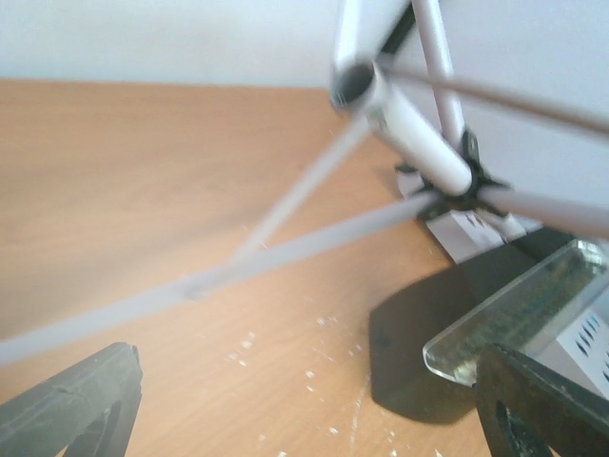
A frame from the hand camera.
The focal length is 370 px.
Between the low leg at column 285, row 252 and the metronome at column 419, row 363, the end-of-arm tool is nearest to the low leg.
